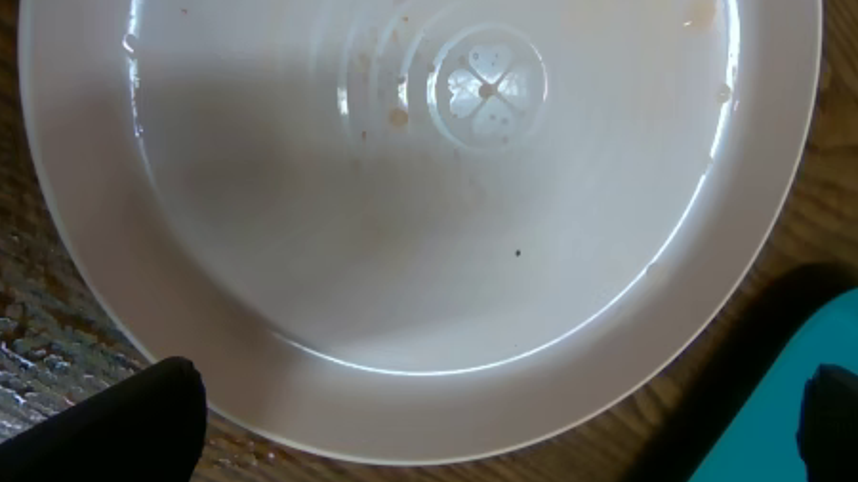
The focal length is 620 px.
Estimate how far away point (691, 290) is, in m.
0.190
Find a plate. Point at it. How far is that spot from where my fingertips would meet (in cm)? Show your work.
Where the fingertips would meet: at (496, 392), depth ≈ 9.5 cm
Plate: at (420, 54), depth ≈ 15.8 cm
Ahead = object depth - fingertip depth = 15.8 - 9.5 = 6.3 cm
Right of the fingertips ≈ -2.0 cm
Down from the fingertips ≈ -6.4 cm
Straight-line distance = √(ahead² + right² + down²) = √(6.3² + (-2.0)² + (-6.4)²) = 9.2 cm
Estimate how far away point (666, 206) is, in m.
0.194
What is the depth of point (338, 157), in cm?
15.5
